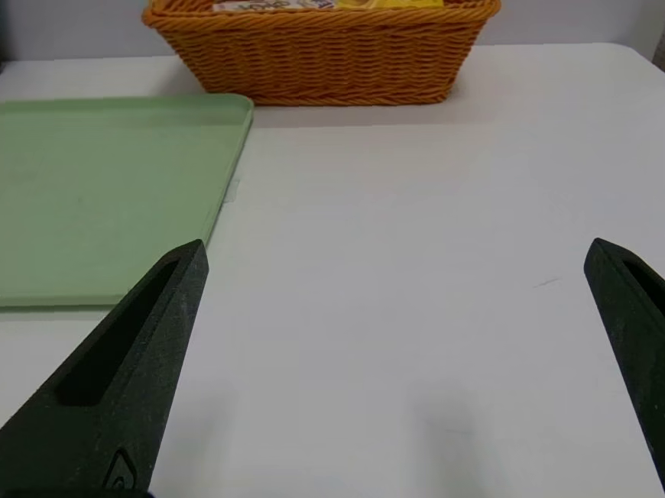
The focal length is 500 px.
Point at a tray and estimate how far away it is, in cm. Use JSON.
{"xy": [35, 198], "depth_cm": 34.5}
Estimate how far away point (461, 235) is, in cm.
30.3
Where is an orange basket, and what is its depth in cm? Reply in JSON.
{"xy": [325, 59], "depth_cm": 41.6}
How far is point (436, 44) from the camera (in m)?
0.399
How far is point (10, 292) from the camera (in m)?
0.273
